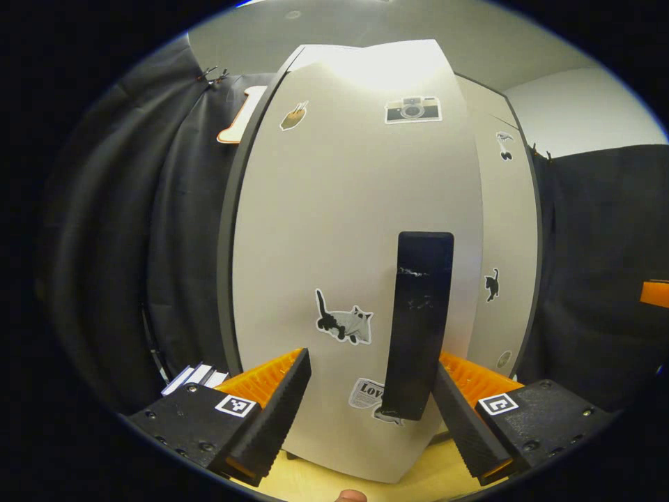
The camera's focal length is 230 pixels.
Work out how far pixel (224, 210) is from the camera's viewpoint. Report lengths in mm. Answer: Estimated at 223 millimeters.
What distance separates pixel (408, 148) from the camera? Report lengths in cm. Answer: The depth is 13.4 centimeters.
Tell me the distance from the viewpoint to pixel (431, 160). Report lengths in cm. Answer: It's 12.6 centimeters away.
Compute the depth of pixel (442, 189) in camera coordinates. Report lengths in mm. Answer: About 122 millimeters.
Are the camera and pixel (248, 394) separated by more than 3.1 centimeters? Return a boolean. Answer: true
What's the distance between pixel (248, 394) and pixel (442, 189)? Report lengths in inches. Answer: It's about 6.5 inches.
